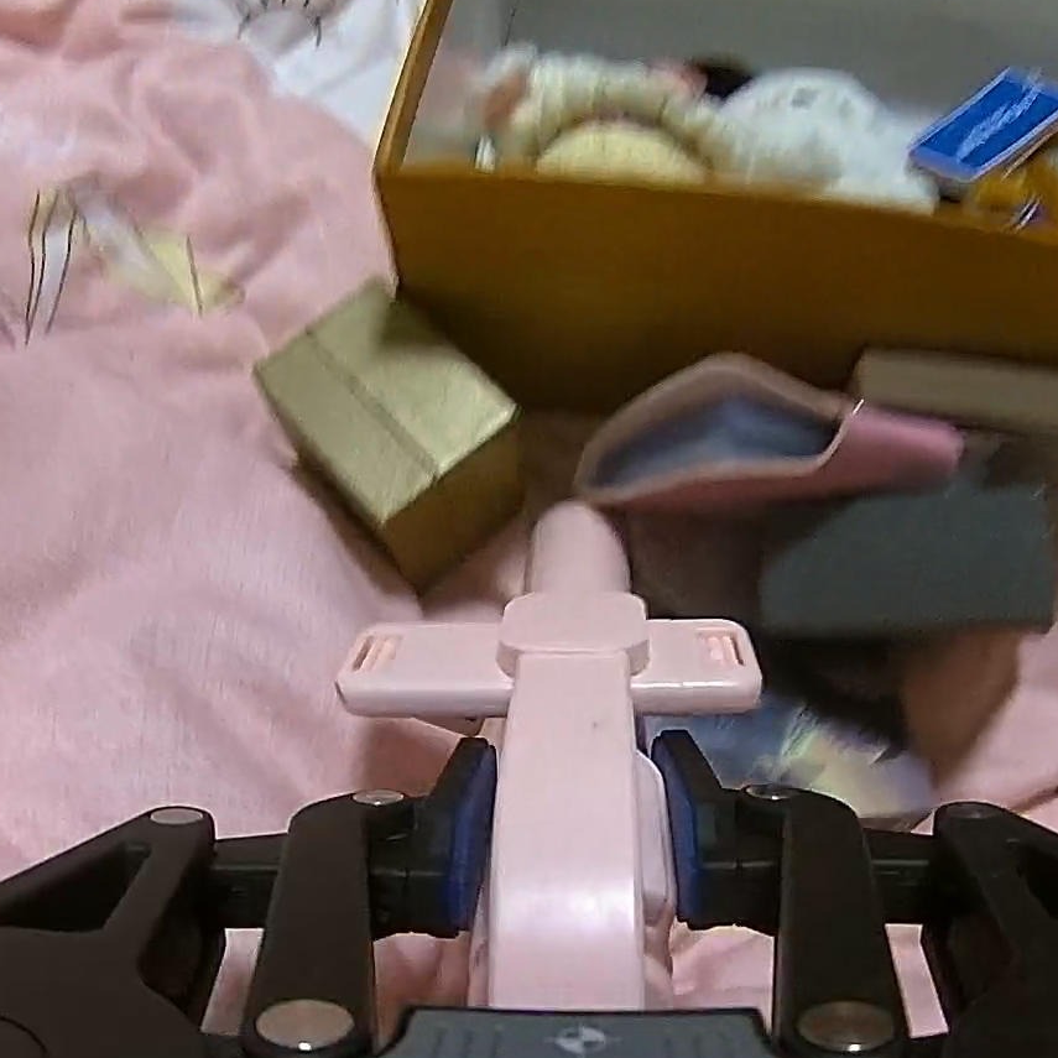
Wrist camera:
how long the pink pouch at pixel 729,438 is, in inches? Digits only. 3.7
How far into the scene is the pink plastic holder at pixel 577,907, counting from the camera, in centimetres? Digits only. 10.1
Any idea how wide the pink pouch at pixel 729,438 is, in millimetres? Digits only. 34
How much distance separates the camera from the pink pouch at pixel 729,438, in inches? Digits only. 8.7
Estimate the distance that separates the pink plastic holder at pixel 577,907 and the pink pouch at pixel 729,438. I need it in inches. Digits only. 5.6
